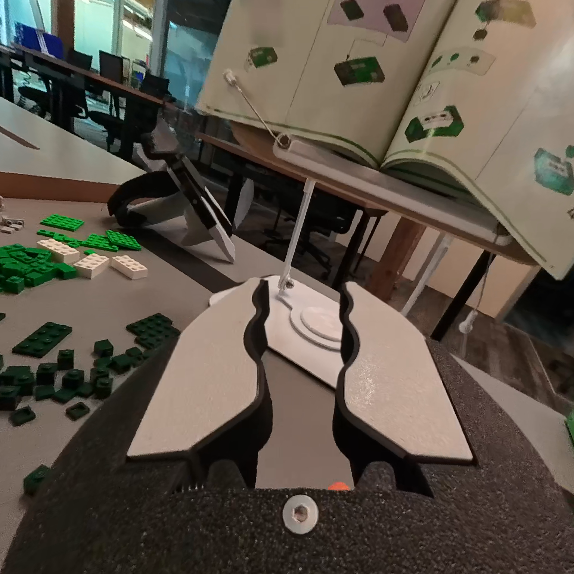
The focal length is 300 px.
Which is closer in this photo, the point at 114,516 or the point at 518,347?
the point at 114,516

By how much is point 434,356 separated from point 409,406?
2.1cm

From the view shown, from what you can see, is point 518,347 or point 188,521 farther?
point 518,347

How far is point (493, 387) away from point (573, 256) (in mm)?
202

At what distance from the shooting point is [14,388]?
0.163 meters

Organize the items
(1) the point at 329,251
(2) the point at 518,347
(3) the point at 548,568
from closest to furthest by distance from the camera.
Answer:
1. (3) the point at 548,568
2. (2) the point at 518,347
3. (1) the point at 329,251

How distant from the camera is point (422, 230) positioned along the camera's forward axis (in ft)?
7.321

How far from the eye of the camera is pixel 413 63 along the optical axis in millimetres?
238

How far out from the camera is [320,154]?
0.835 feet

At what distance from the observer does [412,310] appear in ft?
8.267

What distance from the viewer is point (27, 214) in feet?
1.214

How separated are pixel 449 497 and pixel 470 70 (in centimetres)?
25.8

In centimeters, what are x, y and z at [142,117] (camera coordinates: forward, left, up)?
(307.7, 135.4, 160.3)

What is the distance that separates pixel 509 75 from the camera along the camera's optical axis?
0.665 feet

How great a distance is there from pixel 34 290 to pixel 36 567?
26.6cm

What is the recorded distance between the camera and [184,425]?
2.62 inches

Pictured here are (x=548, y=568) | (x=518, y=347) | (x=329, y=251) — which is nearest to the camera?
(x=548, y=568)

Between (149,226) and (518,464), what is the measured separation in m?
0.484

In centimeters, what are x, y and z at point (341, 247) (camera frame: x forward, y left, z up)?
(377.8, -70.4, 47.7)

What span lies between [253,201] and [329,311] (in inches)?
169.70

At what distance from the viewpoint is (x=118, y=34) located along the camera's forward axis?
536.7 cm

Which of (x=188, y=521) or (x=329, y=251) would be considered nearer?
(x=188, y=521)

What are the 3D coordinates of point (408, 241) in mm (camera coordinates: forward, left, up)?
(2228, -923, 334)
